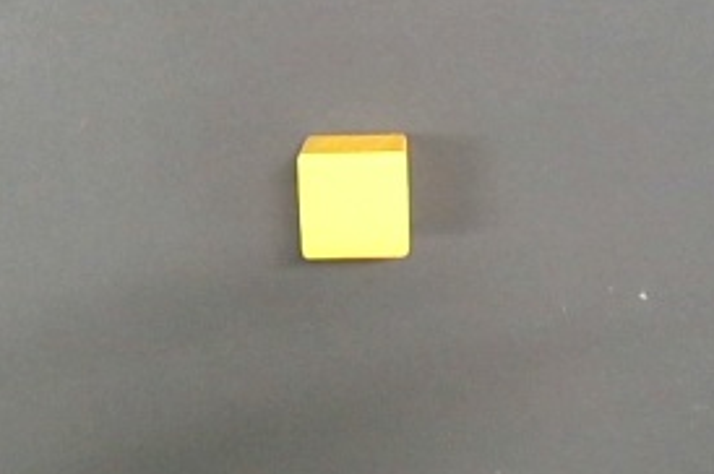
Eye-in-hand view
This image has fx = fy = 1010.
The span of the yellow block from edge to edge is 2.0 in.
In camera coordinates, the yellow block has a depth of 18.2 in.
